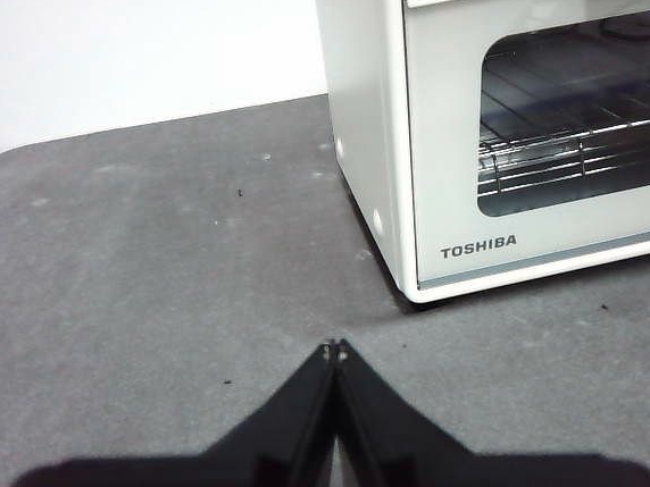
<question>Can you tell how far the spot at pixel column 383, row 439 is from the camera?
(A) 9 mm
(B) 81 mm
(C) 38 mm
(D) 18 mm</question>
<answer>(B)</answer>
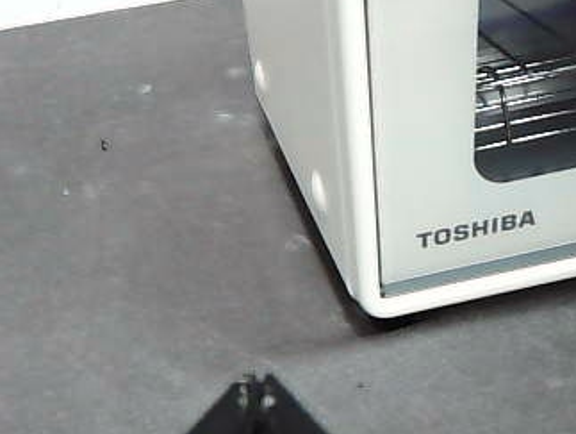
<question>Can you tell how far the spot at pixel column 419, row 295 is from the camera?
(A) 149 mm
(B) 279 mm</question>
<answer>(B)</answer>
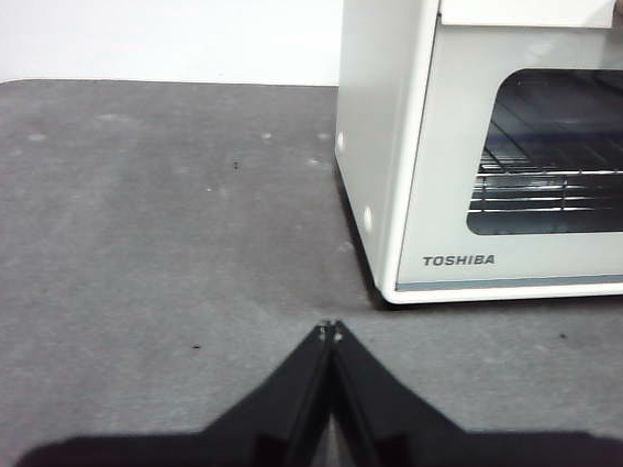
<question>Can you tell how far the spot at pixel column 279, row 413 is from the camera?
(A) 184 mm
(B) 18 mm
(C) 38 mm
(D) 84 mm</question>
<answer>(D)</answer>
